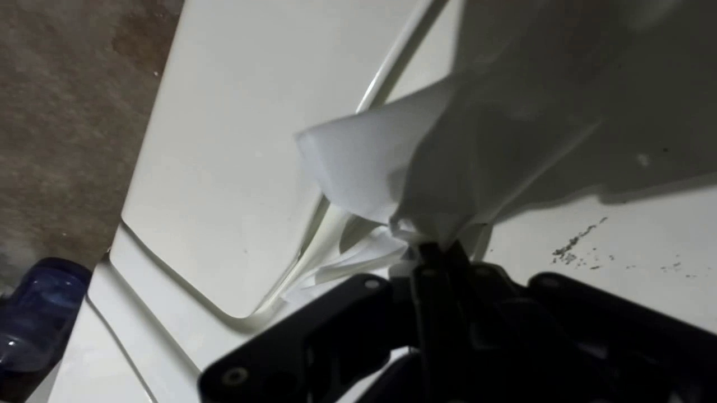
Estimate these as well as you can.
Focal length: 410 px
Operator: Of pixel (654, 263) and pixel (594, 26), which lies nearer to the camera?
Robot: pixel (594, 26)
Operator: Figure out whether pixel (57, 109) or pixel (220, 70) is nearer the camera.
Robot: pixel (220, 70)
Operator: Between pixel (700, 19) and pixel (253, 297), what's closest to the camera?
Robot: pixel (700, 19)
